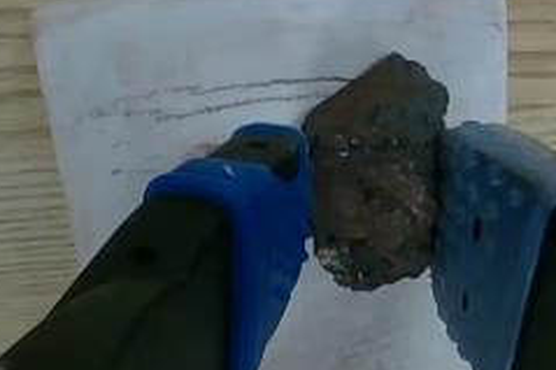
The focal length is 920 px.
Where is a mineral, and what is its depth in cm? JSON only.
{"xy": [378, 178], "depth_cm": 13.8}
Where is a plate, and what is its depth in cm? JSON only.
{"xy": [217, 54], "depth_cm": 12.2}
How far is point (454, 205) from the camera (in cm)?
13.6
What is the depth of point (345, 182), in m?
0.140
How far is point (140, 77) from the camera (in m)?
0.123
